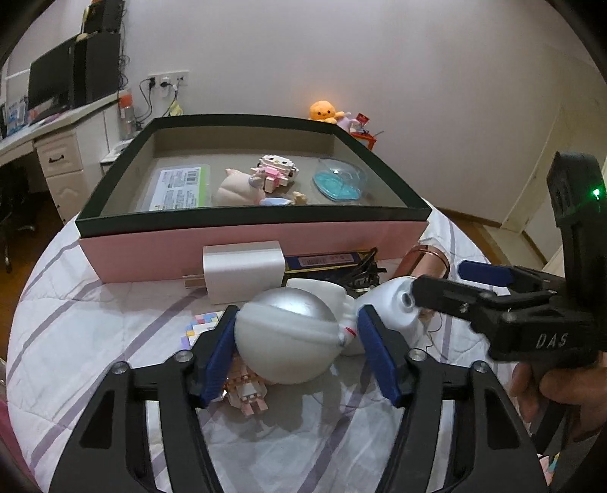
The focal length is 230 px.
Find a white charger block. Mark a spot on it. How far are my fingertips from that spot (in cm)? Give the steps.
Where the fingertips would meet: pixel (297, 310), depth ≈ 13.1 cm
White charger block: pixel (242, 269), depth ≈ 13.2 cm
Ahead = object depth - fingertip depth = 13.2 - 13.1 = 0.1 cm
Right of the fingertips ≈ -3.2 cm
Down from the fingertips ≈ -2.3 cm
Distance = √(ahead² + right² + down²) = √(0.1² + (-3.2)² + (-2.3)²) = 3.9 cm
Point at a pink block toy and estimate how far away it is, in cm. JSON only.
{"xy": [246, 386], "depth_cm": 9.9}
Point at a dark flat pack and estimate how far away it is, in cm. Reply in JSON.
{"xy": [326, 261], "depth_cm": 17.2}
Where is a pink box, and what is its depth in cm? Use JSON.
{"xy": [151, 250], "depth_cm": 12.7}
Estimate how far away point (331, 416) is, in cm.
10.8
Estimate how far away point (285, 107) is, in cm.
112.6
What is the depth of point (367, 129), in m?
1.28
